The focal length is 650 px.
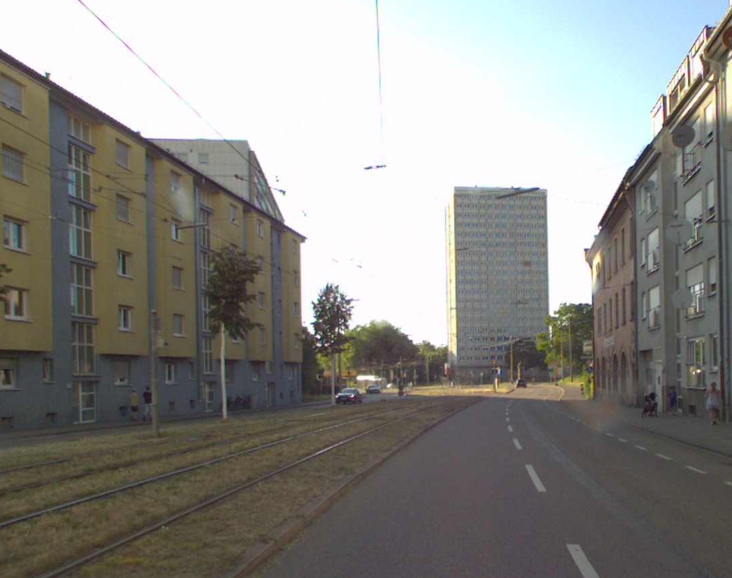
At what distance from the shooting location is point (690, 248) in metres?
25.1

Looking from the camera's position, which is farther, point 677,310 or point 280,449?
point 677,310

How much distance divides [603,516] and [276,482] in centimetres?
455

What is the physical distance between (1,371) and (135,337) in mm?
8045

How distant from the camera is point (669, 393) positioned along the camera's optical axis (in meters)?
26.0

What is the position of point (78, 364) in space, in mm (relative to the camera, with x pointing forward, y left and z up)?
(32486, 13306, -3727)

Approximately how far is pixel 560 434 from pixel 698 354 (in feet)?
31.3

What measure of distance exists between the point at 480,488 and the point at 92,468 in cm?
649

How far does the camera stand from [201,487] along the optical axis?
8.84 meters

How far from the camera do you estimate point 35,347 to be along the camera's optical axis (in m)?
29.0

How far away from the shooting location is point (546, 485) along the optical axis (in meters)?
9.16

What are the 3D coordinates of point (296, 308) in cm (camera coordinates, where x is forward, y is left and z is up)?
(6072, 593, -202)

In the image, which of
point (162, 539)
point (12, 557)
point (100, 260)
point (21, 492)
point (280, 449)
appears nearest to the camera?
point (12, 557)

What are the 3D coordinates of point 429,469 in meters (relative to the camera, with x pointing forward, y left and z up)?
(11.07, -1.15, -3.12)

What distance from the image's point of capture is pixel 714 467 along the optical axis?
1064cm

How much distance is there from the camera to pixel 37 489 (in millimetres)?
8967

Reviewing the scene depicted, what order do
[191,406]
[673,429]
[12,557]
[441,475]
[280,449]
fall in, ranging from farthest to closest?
[191,406]
[673,429]
[280,449]
[441,475]
[12,557]

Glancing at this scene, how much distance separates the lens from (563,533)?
6.09 m

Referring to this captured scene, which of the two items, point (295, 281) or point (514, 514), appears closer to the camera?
point (514, 514)

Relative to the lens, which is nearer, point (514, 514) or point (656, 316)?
point (514, 514)

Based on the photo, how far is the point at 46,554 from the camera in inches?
206

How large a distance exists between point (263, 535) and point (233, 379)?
43.2m

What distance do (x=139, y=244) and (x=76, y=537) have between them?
32784mm
